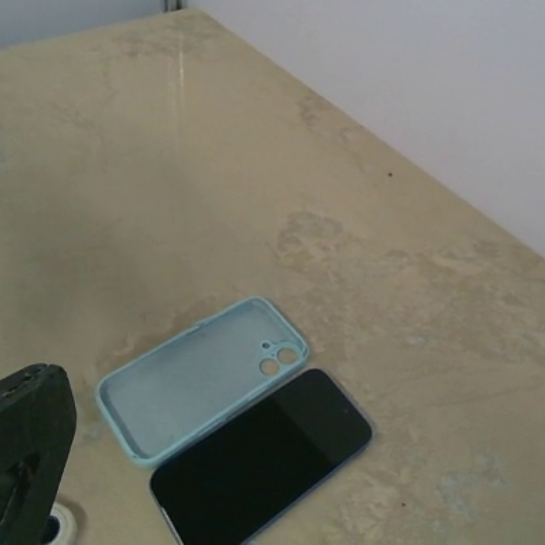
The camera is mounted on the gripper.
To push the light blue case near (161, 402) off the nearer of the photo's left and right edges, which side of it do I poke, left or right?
right
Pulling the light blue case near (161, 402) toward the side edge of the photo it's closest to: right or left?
left
